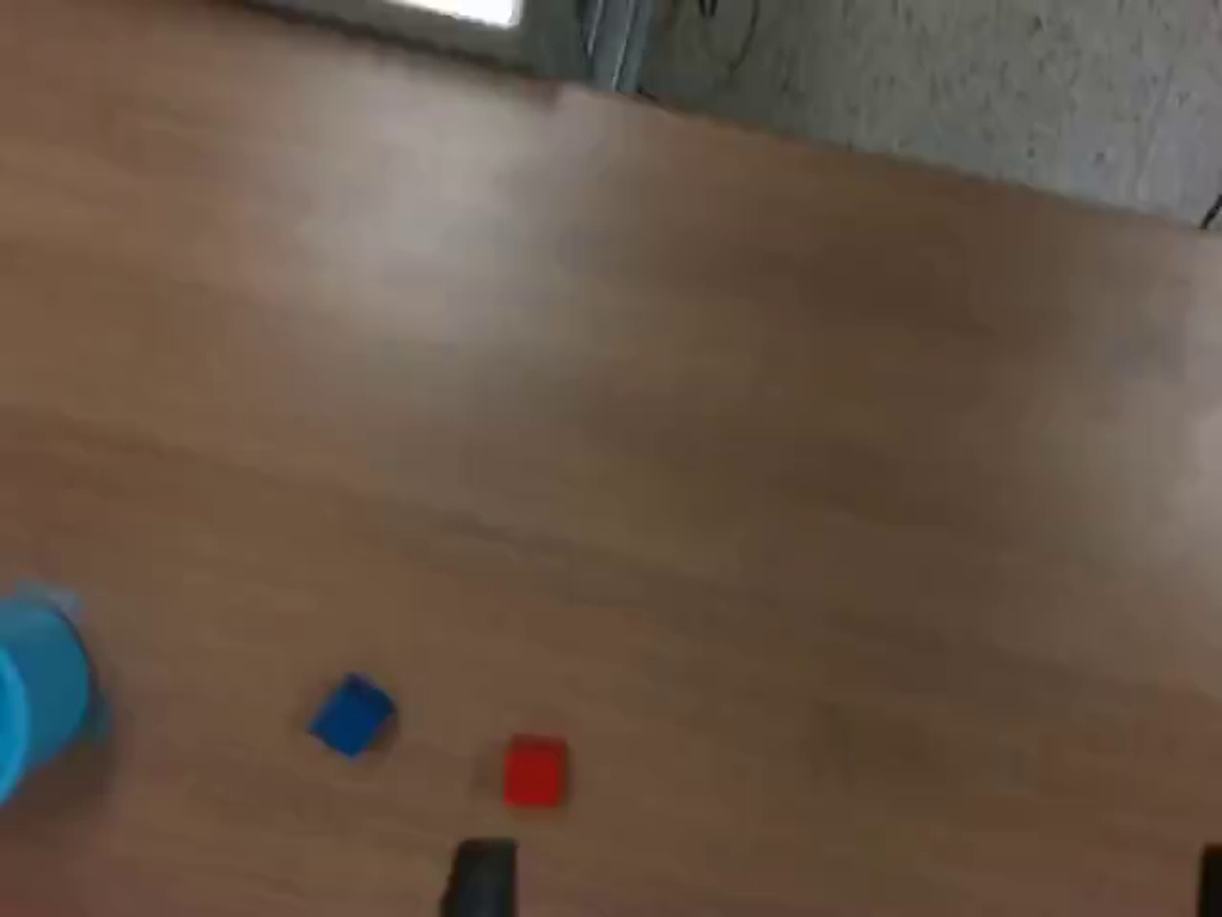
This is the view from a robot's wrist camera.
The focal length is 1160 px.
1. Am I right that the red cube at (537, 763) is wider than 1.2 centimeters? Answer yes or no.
yes
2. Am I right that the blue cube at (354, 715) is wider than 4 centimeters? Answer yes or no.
no
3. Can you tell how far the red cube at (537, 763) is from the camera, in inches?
20.9 inches
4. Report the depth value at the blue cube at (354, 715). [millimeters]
531 millimeters
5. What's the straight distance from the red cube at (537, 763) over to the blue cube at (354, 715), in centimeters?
8.6 centimeters
